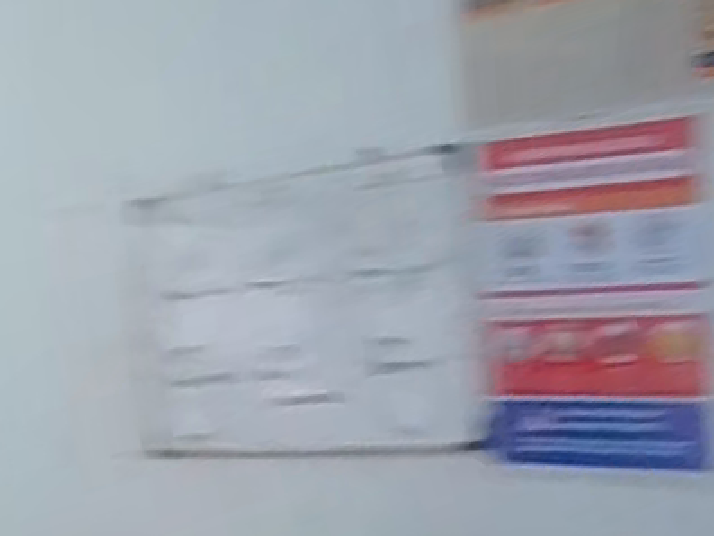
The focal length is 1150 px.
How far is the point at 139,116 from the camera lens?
1.74 metres

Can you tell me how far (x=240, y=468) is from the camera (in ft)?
5.47

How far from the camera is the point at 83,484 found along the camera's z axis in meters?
1.81

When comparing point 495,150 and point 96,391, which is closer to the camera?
point 495,150

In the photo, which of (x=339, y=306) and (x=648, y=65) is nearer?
(x=648, y=65)

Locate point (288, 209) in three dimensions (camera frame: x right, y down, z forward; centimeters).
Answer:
(-9.5, -8.1, 161.1)

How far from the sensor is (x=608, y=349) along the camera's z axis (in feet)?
4.36

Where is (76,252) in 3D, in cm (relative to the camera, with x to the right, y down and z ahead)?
(-43.3, -2.4, 180.5)

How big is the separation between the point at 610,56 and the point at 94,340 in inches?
35.62

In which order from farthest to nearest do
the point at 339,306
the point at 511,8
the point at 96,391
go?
the point at 96,391 → the point at 339,306 → the point at 511,8

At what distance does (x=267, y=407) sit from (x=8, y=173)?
583mm

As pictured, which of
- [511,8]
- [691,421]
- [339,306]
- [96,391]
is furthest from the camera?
[96,391]

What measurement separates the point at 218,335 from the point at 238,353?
44 millimetres

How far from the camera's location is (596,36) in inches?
53.88

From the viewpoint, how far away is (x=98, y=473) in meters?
1.79

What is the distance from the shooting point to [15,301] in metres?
1.85

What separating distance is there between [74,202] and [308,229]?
422 millimetres

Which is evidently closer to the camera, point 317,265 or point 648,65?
point 648,65

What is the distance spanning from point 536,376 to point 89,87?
2.715ft

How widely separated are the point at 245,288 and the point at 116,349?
260mm

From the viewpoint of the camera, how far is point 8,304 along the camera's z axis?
6.089ft

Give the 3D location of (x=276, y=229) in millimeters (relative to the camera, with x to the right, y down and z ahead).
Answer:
(-113, -54, 1626)

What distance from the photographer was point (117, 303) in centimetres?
177.3
